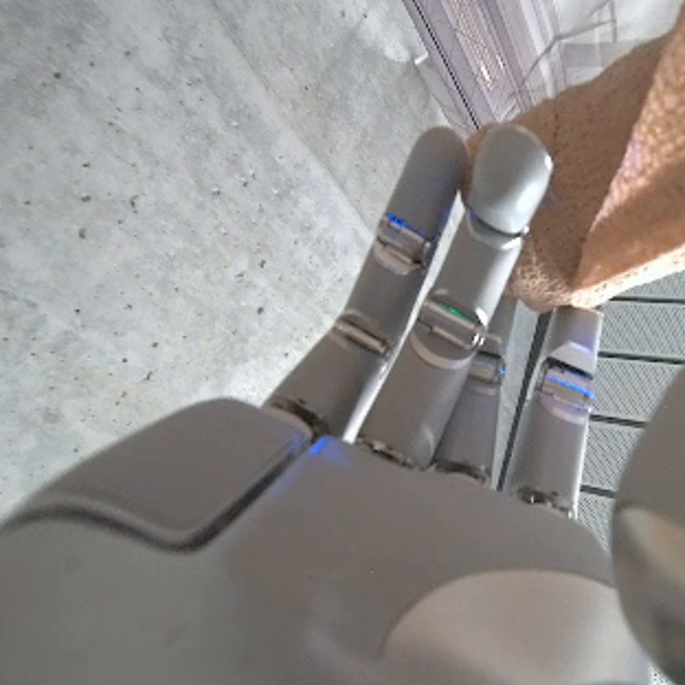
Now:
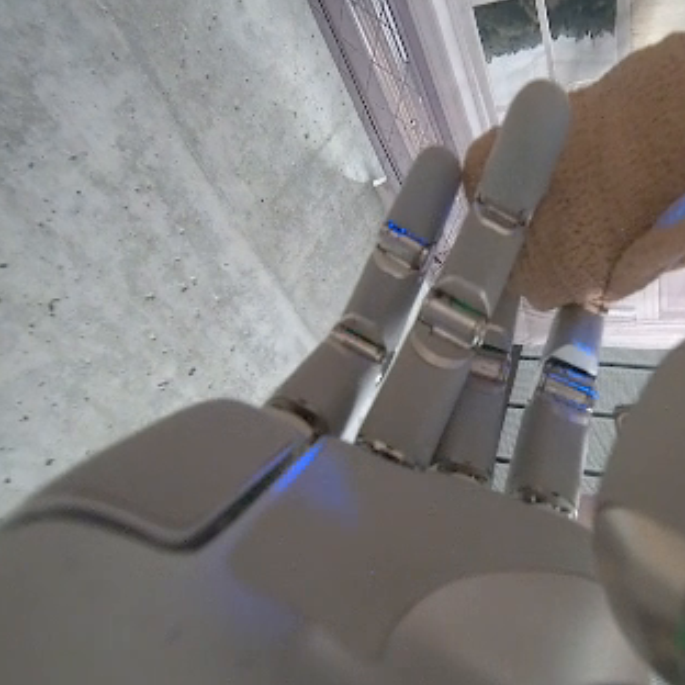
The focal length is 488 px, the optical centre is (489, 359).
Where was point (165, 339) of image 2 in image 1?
[235, 233]
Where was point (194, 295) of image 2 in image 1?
[254, 189]
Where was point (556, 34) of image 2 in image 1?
out of view
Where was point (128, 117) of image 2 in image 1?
[169, 5]
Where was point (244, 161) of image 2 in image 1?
[284, 46]
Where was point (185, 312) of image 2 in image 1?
[249, 207]
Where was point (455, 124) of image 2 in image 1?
out of view
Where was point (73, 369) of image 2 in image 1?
[160, 262]
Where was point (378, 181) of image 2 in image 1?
[420, 58]
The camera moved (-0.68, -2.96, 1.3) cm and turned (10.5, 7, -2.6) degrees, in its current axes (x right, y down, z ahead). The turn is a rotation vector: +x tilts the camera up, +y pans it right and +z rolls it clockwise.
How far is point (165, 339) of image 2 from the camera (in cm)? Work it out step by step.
Same point in image 1: (235, 233)
Lens distortion: small, but non-square pixels can throw off triangulation
Estimated depth ≈ 55.7 cm
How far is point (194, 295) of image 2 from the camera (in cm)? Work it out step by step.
Same point in image 1: (254, 189)
Lens distortion: small, but non-square pixels can throw off triangulation
Estimated depth ≈ 58.7 cm
